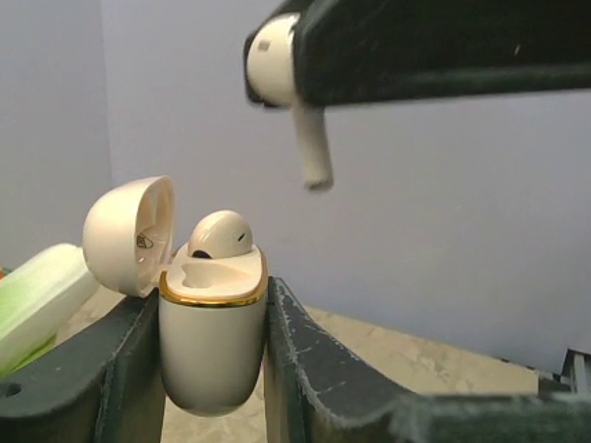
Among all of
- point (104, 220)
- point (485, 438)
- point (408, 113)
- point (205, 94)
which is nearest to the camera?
point (485, 438)

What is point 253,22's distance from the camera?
0.732 meters

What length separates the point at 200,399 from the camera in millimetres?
110

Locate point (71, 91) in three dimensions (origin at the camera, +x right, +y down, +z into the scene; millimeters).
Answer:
(-349, -202, 803)

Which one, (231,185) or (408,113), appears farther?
(231,185)

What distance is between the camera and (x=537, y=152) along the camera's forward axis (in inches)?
25.52

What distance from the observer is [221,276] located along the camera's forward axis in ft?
0.393

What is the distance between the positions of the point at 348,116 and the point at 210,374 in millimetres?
644

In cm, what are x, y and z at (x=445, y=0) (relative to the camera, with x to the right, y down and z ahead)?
(2.4, -3.6, 8.9)

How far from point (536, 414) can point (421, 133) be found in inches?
26.89

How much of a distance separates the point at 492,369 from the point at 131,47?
2.255ft

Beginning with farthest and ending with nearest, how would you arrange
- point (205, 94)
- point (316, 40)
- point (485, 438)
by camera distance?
1. point (205, 94)
2. point (316, 40)
3. point (485, 438)

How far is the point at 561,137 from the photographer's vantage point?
0.634m

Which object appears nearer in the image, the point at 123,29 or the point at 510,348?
the point at 510,348

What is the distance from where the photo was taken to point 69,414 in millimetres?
60

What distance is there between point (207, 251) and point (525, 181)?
2.010 feet

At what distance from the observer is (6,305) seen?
1.535 feet

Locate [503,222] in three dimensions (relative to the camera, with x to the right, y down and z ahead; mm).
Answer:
(255, 1, 689)

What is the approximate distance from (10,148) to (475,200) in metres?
0.629

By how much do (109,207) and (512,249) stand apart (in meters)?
0.665

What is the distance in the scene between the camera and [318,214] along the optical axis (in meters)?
0.784

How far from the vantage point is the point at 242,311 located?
0.108 metres
